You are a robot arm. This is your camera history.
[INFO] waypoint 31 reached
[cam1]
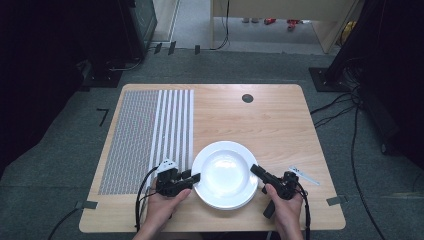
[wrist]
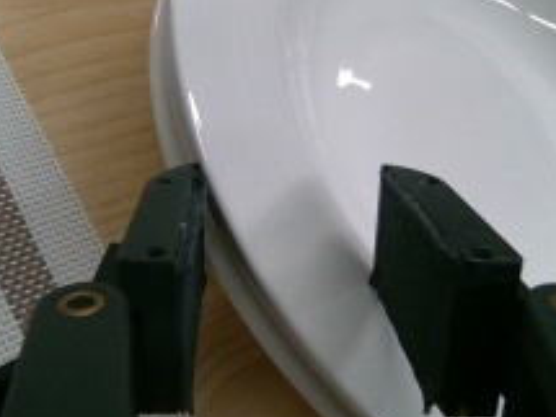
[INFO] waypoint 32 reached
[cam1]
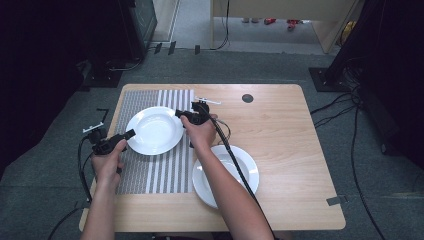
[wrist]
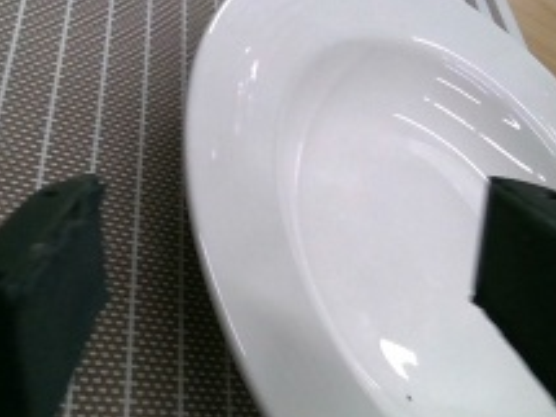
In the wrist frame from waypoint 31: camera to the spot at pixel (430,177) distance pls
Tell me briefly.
Close to 94 millimetres.
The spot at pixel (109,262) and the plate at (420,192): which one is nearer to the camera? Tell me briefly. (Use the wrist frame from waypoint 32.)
The spot at pixel (109,262) is nearer.
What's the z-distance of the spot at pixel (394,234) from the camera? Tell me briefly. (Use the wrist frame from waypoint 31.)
Approximately 91 millimetres.
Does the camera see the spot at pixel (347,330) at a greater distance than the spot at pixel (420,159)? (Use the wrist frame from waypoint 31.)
no
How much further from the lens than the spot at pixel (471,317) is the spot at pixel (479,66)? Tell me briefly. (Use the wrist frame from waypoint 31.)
It's 130 millimetres deeper.
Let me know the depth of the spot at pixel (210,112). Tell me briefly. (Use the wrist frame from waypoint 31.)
99 millimetres.
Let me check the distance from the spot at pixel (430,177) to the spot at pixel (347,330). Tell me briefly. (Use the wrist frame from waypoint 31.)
Somewhere around 29 millimetres.
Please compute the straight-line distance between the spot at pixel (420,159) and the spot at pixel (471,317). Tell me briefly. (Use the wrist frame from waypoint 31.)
Somewhere around 112 millimetres.
